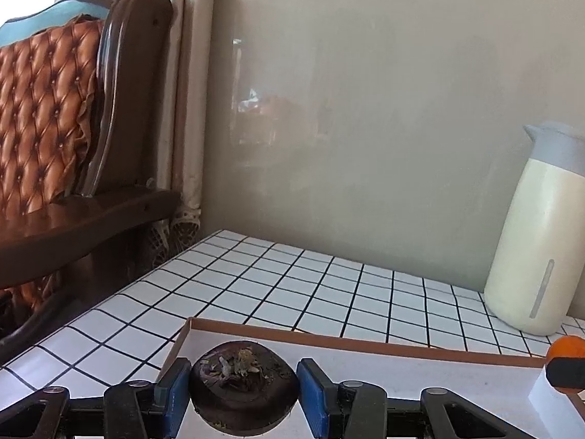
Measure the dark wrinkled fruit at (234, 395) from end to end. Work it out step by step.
Physical size ≈ 3.5 cm
Endpoints: (208, 422), (276, 354)
Apparent size = √((276 - 208)² + (422 - 354)²) = 96 px
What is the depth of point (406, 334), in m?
0.39
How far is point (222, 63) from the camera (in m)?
0.58
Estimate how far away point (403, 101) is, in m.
0.50
